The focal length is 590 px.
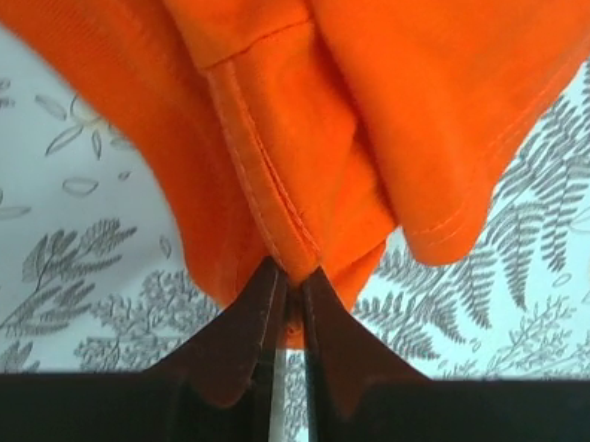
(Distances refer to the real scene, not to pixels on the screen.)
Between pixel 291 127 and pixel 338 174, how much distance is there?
2.0 centimetres

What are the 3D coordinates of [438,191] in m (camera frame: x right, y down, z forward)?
(0.038, -0.008, 0.154)

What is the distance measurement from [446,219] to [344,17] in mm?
64

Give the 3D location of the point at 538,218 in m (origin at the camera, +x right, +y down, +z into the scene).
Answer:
(0.096, -0.001, 0.228)

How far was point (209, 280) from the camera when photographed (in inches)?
6.90

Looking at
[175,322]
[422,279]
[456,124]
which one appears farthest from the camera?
[422,279]

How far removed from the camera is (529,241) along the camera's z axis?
0.761 ft

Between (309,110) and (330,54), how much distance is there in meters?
0.01

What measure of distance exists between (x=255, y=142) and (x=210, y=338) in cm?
5.1

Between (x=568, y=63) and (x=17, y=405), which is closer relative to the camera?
(x=17, y=405)

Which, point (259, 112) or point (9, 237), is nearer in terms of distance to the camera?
point (259, 112)

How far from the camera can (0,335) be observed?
0.575 ft

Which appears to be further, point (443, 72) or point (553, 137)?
point (553, 137)

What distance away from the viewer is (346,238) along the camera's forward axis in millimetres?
154

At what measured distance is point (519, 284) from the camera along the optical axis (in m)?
0.24

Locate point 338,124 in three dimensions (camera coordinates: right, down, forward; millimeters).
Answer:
(11, -23, 140)

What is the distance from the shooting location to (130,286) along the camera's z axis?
0.18 meters

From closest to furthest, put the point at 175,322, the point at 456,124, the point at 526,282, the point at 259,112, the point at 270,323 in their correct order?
the point at 270,323 → the point at 259,112 → the point at 456,124 → the point at 175,322 → the point at 526,282

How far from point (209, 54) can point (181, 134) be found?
0.03 m

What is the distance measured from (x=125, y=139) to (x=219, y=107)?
4.3cm

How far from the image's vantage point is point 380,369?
0.264 ft

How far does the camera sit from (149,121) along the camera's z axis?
15.0cm

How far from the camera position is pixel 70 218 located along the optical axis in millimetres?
166
